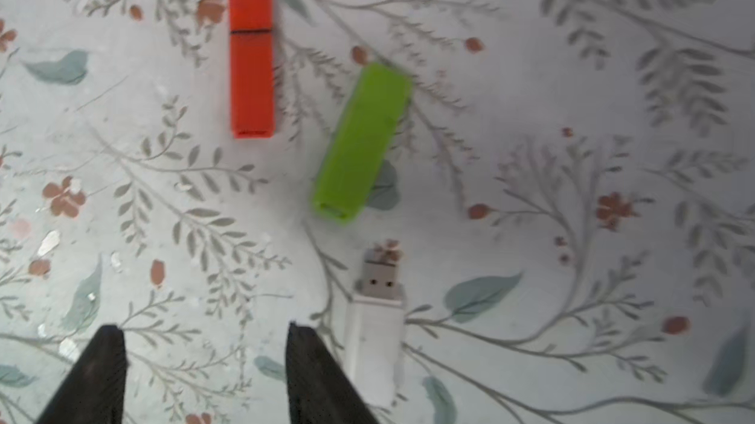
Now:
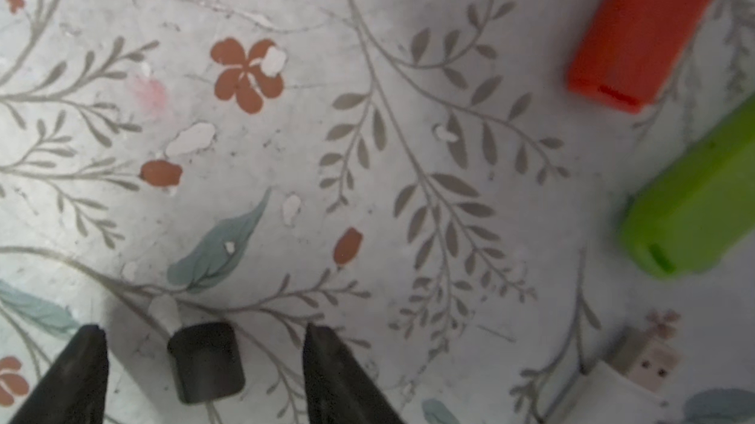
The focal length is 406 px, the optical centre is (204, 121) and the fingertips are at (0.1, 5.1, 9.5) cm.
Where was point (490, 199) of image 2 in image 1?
[227, 213]
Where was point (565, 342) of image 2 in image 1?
[328, 286]
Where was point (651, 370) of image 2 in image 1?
[379, 284]
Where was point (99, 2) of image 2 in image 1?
out of view
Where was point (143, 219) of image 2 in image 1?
[39, 297]
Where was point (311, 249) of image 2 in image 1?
[138, 281]
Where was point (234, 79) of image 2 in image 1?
[59, 202]
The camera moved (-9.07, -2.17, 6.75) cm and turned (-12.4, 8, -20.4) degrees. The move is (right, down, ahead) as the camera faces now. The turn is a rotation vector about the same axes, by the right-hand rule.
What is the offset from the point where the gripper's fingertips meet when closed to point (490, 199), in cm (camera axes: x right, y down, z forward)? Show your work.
Same point in image 1: (227, 213)
Lens distortion: small
Without the rotation = (227, 213) rotated by (12.4, -8, 20.4) degrees = (154, 118)
Disparity in x = 154 - 490 = -336 px
Pixels from centre = 154 - 204 = -50 px
Depth = (focal length * move right - pixels from centre * move ahead) / disparity = (406 * (-9.07) - (-50) * 6.75) / (-336) = (-3682.42 - (-337.5)) / (-336) = -3344.92 / (-336) = 10.0 cm
Right of the camera = (x - centre x) * depth / focal length = (490 - 204) * 10.0 / 406 = 7.0 cm
Down from the camera = (y - centre y) * depth / focal length = (199 - 121) * 10.0 / 406 = 1.9 cm
From the fingertips = (right, down, depth) - fingertips = (7.0, 1.9, 10.0) - (0.1, 5.1, 9.5) = (6.9, -3.2, 0.5) cm
If I closed now, would that point be between the fingertips? no
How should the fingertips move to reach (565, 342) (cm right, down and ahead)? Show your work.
Same point in image 1: (328, 286)
Lens distortion: small
Without the rotation = (328, 286) rotated by (12.4, -8, 20.4) degrees = (219, 209)
Disparity in x = 219 - 565 = -346 px
Pixels from centre = 219 - 204 = 15 px
Depth = (focal length * move right - pixels from centre * move ahead) / disparity = (406 * (-9.07) - 15 * 6.75) / (-346) = (-3682.42 - 101.25) / (-346) = -3783.67 / (-346) = 10.9 cm
Right of the camera ~ 9.7 cm
Down from the camera ~ 5.6 cm
From the fingertips = (right, down, depth) - fingertips = (9.7, 5.6, 10.9) - (0.1, 5.1, 9.5) = (9.6, 0.5, 1.4) cm
If I closed now, would that point be between the fingertips? no
